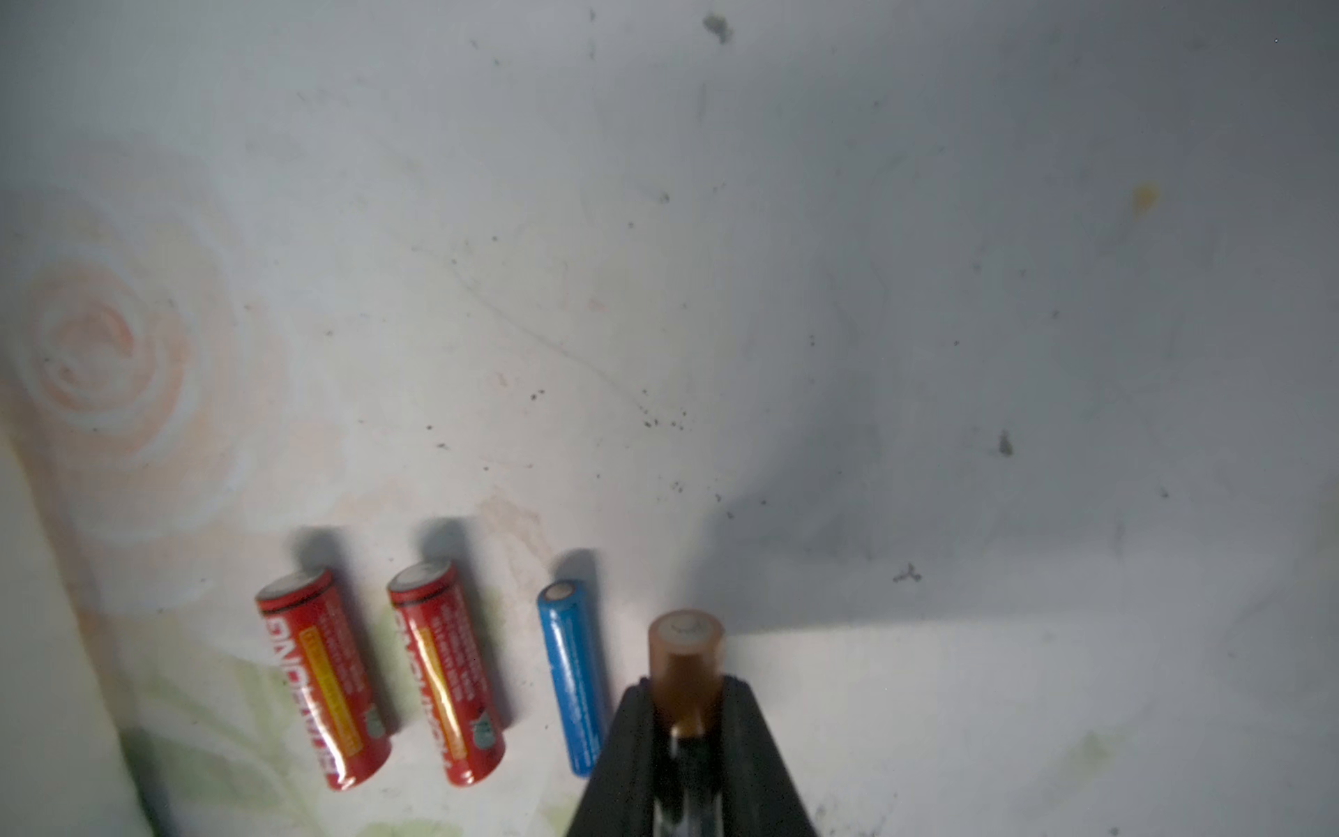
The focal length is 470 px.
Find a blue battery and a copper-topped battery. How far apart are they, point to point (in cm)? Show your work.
Blue battery: pixel (565, 605), depth ≈ 10.1 cm
Copper-topped battery: pixel (685, 635), depth ≈ 8.9 cm
Difference across the image ≈ 2.6 cm
Depth difference = 10.1 − 8.9 = 1.2 cm
Total distance = √(difference across the image² + depth difference²) = √(2.6² + 1.2²) = 2.9 cm
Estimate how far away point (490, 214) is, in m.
0.091
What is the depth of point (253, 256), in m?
0.095
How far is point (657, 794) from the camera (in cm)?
8.7
